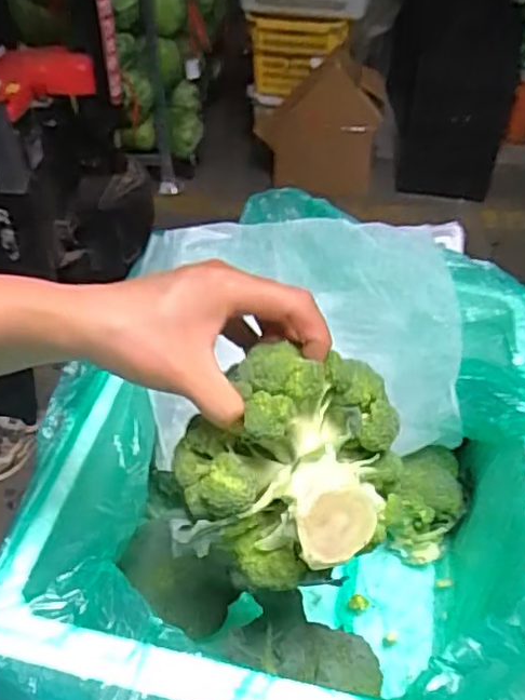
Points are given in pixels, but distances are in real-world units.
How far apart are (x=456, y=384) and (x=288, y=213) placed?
248mm

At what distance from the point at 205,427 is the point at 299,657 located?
0.809ft

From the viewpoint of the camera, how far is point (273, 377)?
0.357 meters

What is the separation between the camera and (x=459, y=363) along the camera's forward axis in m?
0.679

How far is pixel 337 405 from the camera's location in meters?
0.391

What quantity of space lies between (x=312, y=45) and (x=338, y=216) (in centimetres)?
221.6

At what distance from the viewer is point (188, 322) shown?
34.8 cm

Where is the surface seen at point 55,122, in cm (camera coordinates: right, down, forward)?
(-59.0, -60.0, 208.8)

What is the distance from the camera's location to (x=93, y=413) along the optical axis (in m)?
0.560

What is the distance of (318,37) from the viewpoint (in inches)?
107.19

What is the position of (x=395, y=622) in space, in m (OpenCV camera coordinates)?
(0.140, 0.287, 0.637)

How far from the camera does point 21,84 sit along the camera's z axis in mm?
2032

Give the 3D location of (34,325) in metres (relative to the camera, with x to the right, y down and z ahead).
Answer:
(-0.121, -0.007, 0.360)

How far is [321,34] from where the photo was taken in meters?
2.715

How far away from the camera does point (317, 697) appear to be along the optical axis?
383 millimetres
